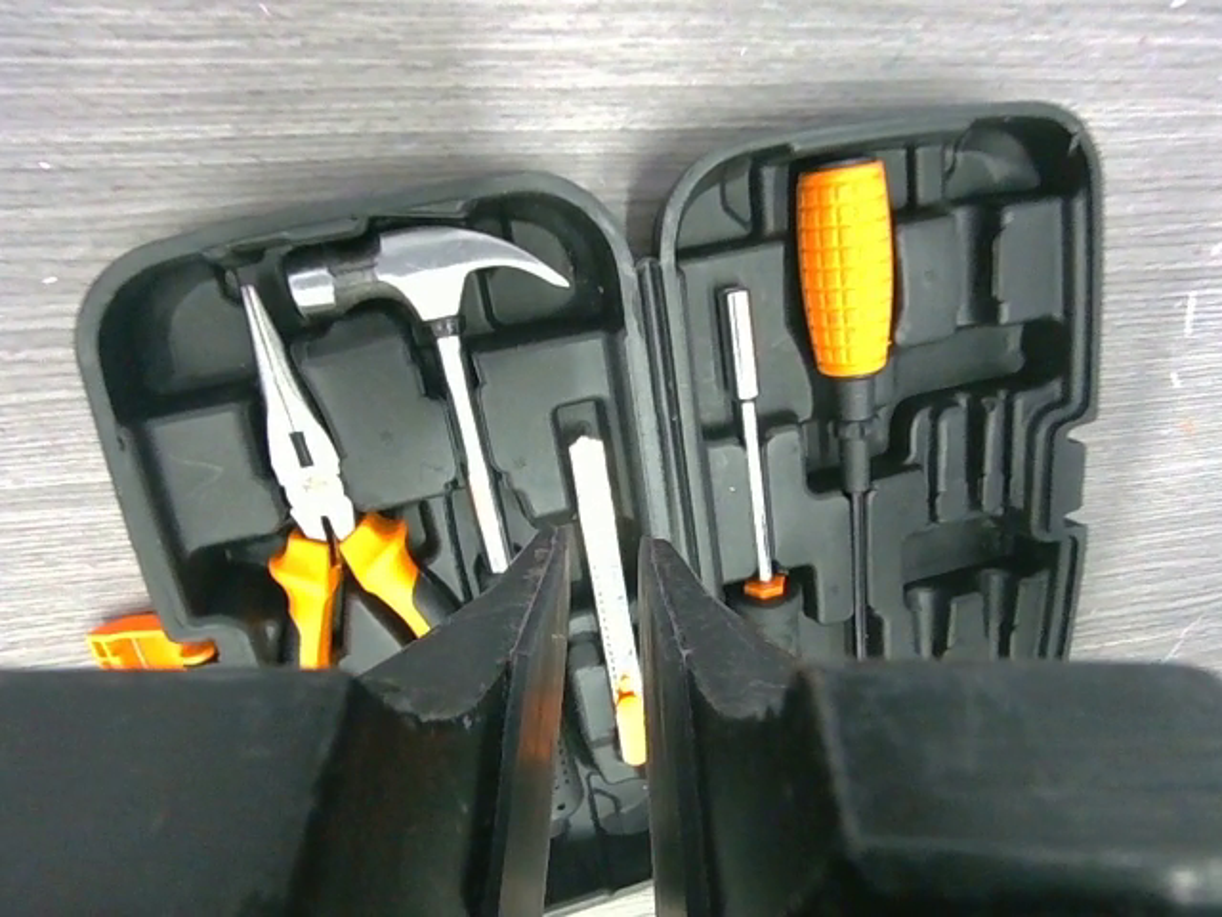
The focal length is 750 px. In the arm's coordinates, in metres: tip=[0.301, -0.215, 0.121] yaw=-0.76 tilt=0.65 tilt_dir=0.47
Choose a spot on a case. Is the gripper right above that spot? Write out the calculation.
Case: at (617, 354)
Where the gripper would land: (538, 447)
Gap right in the picture ≈ 0.021 m
Gap up in the picture ≈ 0.028 m
Picture right, in the arm's axes = (cos(yaw), sin(yaw)) = (cos(-0.76), sin(-0.76)) = (0.725, -0.689)
Picture up, in the arm's axes = (-sin(yaw), cos(yaw)) = (0.689, 0.725)
Move = gap right · picture right + gap up · picture up = 0.021 · (0.725, -0.689) + 0.028 · (0.689, 0.725) = (0.035, 0.006) m
Goal = tip + move = (0.301, -0.215) + (0.035, 0.006) = (0.336, -0.209) m
Length of the move = √(0.035² + 0.006²) = 0.036 m
Lined up (within 0.02 m)? 0.036 ≥ 0.02, so no
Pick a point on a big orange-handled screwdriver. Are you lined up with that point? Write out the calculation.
Big orange-handled screwdriver: at (846, 253)
Where the gripper would land: (538, 447)
Gap right in the picture ≈ 0.089 m
Gap up in the picture ≈ 0.057 m
Picture right, in the arm's axes = (cos(yaw), sin(yaw)) = (cos(-0.76), sin(-0.76)) = (0.725, -0.689)
Picture up, in the arm's axes = (-sin(yaw), cos(yaw)) = (0.689, 0.725)
Move = gap right · picture right + gap up · picture up = 0.089 · (0.725, -0.689) + 0.057 · (0.689, 0.725) = (0.104, -0.020) m
Goal = tip + move = (0.301, -0.215) + (0.104, -0.020) = (0.405, -0.235) m
Length of the move = √(0.104² + (-0.020)²) = 0.106 m
Lined up (within 0.02 m)? 0.106 ≥ 0.02, so no
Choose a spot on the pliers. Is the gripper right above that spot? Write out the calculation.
Pliers: at (329, 543)
Where the gripper would land: (538, 447)
Gap right in the picture ≈ -0.062 m
Gap up in the picture ≈ -0.027 m
Picture right, in the arm's axes = (cos(yaw), sin(yaw)) = (cos(-0.76), sin(-0.76)) = (0.725, -0.689)
Picture up, in the arm's axes = (-sin(yaw), cos(yaw)) = (0.689, 0.725)
Move = gap right · picture right + gap up · picture up = -0.062 · (0.725, -0.689) + (-0.027) · (0.689, 0.725) = (-0.064, 0.023) m
Goal = tip + move = (0.301, -0.215) + (-0.064, 0.023) = (0.237, -0.192) m
Length of the move = √((-0.064)² + 0.023²) = 0.068 m
Lined up (within 0.02 m)? 0.068 ≥ 0.02, so no
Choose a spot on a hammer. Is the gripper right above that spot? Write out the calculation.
Hammer: at (417, 268)
Where the gripper would land: (538, 447)
Gap right in the picture ≈ -0.033 m
Gap up in the picture ≈ 0.052 m
Picture right, in the arm's axes = (cos(yaw), sin(yaw)) = (cos(-0.76), sin(-0.76)) = (0.725, -0.689)
Picture up, in the arm's axes = (-sin(yaw), cos(yaw)) = (0.689, 0.725)
Move = gap right · picture right + gap up · picture up = -0.033 · (0.725, -0.689) + 0.052 · (0.689, 0.725) = (0.012, 0.060) m
Goal = tip + move = (0.301, -0.215) + (0.012, 0.060) = (0.313, -0.155) m
Length of the move = √(0.012² + 0.060²) = 0.061 m
Lined up (within 0.02 m)? 0.061 ≥ 0.02, so no
